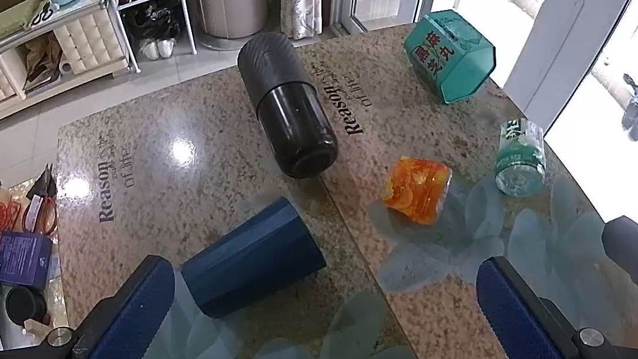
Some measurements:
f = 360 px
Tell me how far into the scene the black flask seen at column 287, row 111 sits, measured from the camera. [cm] 38.0 centimeters or so.
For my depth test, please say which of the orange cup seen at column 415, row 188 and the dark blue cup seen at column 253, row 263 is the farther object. The orange cup, it's more distant.
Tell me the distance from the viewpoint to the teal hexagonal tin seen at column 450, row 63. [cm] About 43.3 centimeters.
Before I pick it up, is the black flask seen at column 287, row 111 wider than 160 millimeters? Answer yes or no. no
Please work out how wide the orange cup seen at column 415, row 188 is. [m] That'd be about 0.058 meters.
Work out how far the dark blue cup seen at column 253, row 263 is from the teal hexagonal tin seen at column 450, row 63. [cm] That's roughly 33.2 centimeters.
